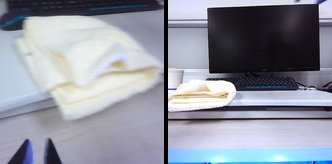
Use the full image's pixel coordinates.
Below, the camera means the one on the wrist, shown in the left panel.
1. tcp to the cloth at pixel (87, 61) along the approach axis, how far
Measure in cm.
approximately 16.3 cm
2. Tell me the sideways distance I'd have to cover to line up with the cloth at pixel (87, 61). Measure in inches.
1.9 in right
